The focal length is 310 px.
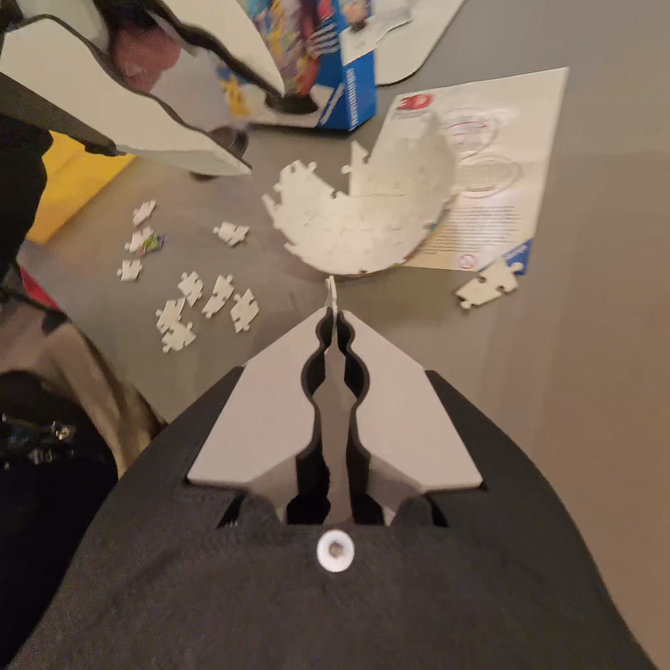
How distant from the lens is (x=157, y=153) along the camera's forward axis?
0.139 m

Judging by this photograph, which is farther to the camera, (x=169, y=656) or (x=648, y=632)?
(x=648, y=632)

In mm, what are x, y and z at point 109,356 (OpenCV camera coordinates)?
(-238, 24, 322)

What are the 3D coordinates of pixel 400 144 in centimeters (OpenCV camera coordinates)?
(5.0, -14.4, 23.7)

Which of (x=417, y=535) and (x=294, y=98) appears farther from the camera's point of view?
(x=294, y=98)

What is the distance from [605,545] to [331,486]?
13.9 cm

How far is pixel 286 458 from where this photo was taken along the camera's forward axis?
0.068 metres

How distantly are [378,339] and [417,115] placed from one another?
0.976 ft

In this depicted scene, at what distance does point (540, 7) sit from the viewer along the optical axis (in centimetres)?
30.8

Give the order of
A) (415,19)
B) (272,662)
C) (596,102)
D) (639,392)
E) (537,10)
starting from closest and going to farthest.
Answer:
(272,662)
(639,392)
(596,102)
(537,10)
(415,19)

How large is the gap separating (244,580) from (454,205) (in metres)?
0.270

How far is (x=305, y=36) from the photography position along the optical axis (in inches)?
10.90

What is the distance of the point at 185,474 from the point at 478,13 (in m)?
0.501

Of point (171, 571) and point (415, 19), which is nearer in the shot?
point (171, 571)

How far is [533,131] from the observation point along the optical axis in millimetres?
251

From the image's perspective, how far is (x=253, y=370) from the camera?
9.4 centimetres

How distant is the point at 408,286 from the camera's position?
0.767 ft

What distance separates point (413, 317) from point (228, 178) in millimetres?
303

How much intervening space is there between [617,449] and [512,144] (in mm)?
234

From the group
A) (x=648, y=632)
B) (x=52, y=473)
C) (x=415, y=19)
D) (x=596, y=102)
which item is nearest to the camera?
(x=648, y=632)

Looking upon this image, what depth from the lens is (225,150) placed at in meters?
0.144

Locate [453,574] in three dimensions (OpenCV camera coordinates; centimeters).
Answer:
(1.8, 3.7, 4.6)

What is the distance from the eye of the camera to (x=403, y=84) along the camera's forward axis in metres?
0.335
